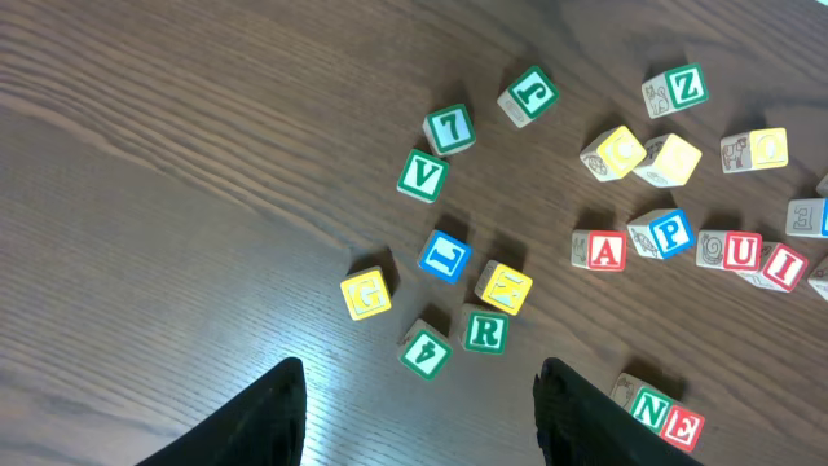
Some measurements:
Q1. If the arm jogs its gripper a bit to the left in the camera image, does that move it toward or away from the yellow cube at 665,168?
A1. away from

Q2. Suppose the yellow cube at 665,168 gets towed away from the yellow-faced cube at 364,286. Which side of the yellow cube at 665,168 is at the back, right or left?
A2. left

